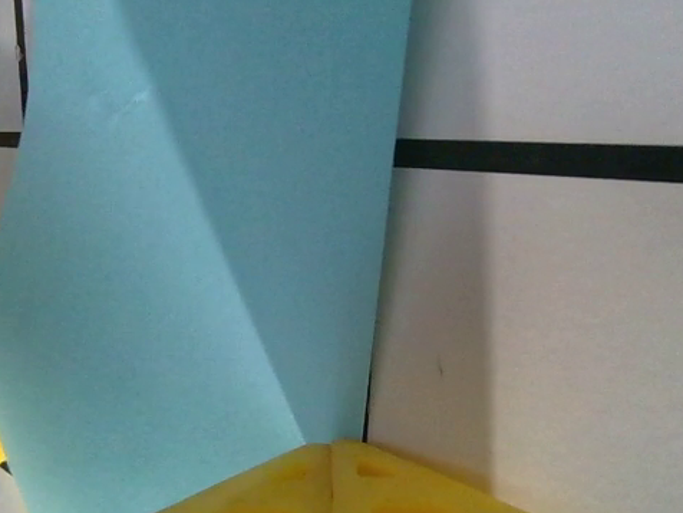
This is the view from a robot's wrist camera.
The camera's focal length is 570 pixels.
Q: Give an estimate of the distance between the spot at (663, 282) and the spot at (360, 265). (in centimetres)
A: Approx. 4.0cm.
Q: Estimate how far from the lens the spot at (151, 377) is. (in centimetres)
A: Approx. 12.0cm.
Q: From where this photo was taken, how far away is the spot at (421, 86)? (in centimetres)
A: Approx. 7.8cm.
